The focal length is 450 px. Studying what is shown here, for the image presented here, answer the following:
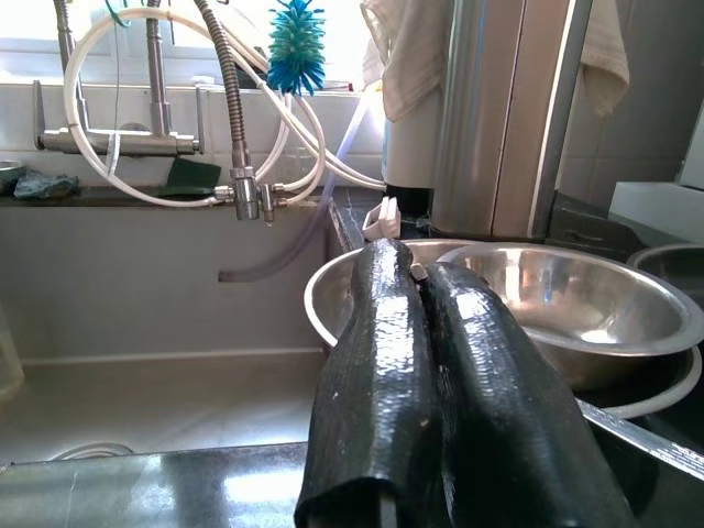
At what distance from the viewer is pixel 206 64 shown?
0.594 meters

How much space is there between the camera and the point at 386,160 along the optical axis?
49.8 cm

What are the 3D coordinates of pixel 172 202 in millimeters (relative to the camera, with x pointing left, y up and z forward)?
(210, 58, 516)

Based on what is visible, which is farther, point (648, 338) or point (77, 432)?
point (77, 432)

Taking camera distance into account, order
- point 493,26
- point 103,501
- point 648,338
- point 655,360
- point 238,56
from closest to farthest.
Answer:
point 103,501 → point 655,360 → point 648,338 → point 493,26 → point 238,56

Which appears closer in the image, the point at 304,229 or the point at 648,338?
the point at 648,338

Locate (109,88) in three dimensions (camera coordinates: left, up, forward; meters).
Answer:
(0.292, 0.197, 0.534)

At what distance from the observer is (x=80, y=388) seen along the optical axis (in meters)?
0.547

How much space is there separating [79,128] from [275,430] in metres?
0.400

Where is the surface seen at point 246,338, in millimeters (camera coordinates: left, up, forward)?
(145, -116, 608)

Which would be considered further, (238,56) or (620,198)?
(620,198)

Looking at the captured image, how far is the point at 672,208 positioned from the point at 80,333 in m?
0.740

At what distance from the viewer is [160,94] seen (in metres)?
0.506

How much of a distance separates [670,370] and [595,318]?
0.067 metres

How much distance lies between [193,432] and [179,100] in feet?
1.255

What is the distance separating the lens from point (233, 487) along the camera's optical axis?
0.148 metres

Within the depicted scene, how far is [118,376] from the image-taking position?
0.570 metres

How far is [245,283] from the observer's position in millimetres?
578

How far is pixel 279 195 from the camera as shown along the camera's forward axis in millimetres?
449

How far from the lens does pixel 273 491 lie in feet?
0.480

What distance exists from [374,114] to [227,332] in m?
0.347

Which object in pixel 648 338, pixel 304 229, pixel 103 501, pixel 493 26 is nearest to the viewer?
pixel 103 501

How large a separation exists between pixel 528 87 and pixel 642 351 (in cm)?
25.5
